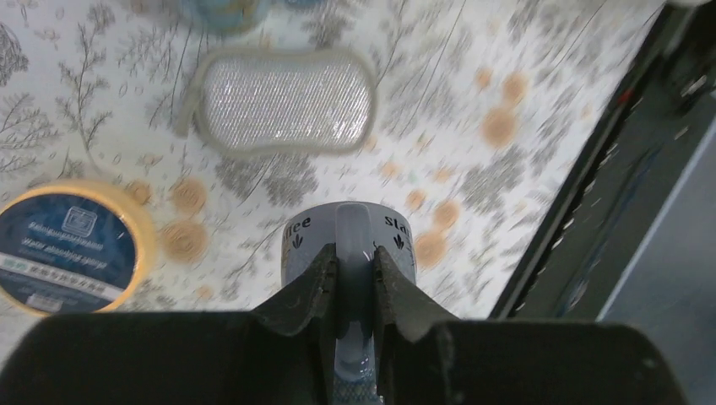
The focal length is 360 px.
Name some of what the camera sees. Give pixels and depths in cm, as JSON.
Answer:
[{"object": "sponge", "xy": [283, 101], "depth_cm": 30.3}, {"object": "grey mug", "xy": [348, 240], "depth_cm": 12.9}, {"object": "tape roll", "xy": [67, 240], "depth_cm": 26.4}]

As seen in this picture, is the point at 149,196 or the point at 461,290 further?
the point at 461,290

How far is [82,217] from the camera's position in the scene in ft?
0.865

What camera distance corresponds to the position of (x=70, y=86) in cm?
27.7

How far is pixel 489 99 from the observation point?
1.211ft

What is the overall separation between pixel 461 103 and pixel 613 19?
0.199m

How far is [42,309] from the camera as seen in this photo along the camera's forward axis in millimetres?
269

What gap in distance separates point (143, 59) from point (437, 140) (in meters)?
0.267

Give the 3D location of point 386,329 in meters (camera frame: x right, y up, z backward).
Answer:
(0.005, -0.022, -0.065)

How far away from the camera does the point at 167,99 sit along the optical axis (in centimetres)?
29.5

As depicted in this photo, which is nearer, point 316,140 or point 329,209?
point 329,209

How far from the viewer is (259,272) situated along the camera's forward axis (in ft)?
1.135

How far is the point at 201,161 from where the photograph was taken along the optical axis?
31.2 centimetres

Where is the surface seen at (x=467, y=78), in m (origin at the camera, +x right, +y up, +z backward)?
(0.106, 0.127, -0.358)

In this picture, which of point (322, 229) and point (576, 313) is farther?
point (576, 313)

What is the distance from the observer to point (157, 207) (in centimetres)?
31.1

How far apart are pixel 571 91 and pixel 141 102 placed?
1.382ft

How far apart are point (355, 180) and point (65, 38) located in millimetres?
252
